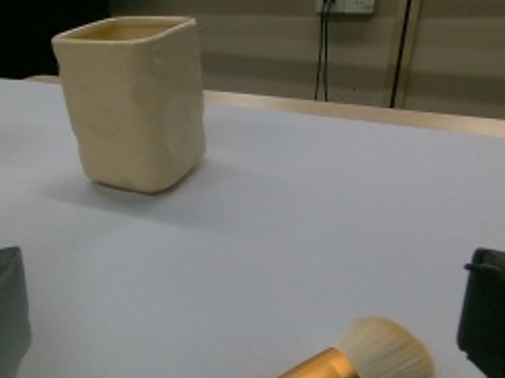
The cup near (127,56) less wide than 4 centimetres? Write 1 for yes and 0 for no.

0

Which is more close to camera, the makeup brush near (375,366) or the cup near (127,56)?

makeup brush

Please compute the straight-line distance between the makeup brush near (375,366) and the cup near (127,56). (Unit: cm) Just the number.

22

